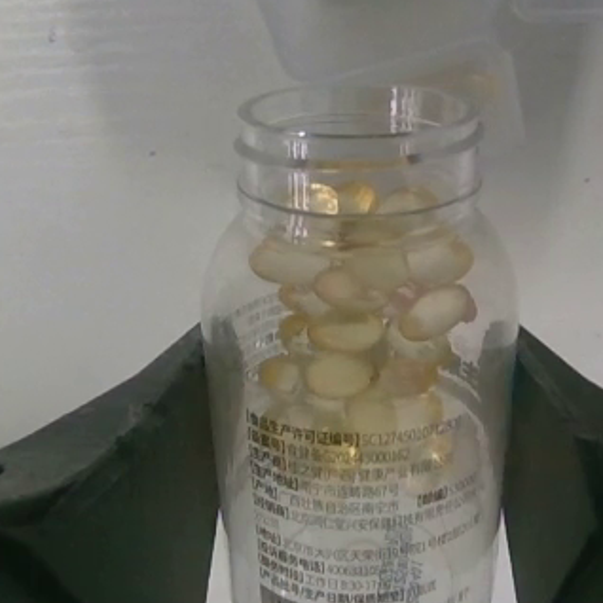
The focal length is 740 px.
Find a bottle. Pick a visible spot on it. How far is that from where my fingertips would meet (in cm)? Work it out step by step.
Where the fingertips would meet: pixel (363, 330), depth ≈ 14.9 cm
Bottle: pixel (361, 327), depth ≈ 10.9 cm
Ahead = object depth - fingertip depth = 10.9 - 14.9 = -4.0 cm
Right of the fingertips ≈ 0.0 cm
Down from the fingertips ≈ -0.5 cm
Total distance = √(ahead² + right² + down²) = √((-4.0)² + 0.0² + (-0.5)²) = 4.0 cm
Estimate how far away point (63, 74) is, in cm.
15.2
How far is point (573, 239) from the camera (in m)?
0.195
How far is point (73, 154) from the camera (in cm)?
16.6
